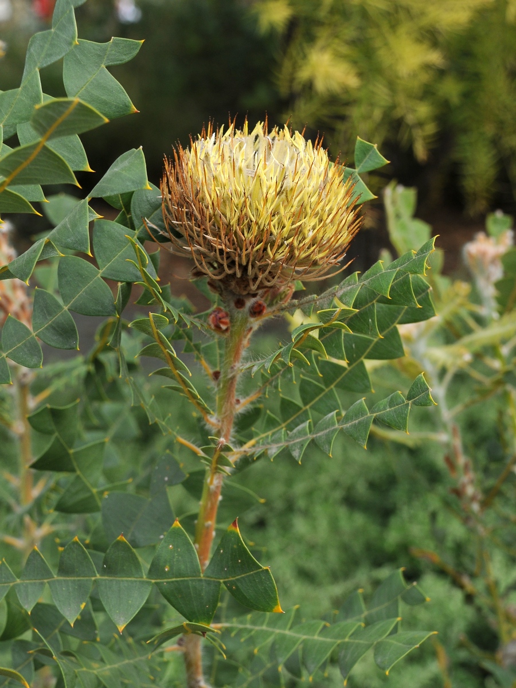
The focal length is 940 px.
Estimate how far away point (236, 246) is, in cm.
35.9
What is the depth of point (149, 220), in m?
0.384
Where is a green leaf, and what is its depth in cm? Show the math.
Location: (183, 577)
Endpoints: (165, 536), (205, 622)
Size in the image = √((205 − 165)² + (622 − 536)²) = 95 px
Real size ≈ 3.5 cm
Depth = focal length × real size ÷ size in the image = 940 × 3.5 ÷ 95 = 34.6 cm
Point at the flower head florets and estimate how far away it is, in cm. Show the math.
Location: (258, 207)
Endpoints: (161, 187), (357, 228)
Size in the image = √((357 − 161)² + (228 − 187)²) = 200 px
Real size ≈ 7.8 cm
Depth = focal length × real size ÷ size in the image = 940 × 7.8 ÷ 200 = 36.7 cm
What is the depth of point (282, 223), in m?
0.359
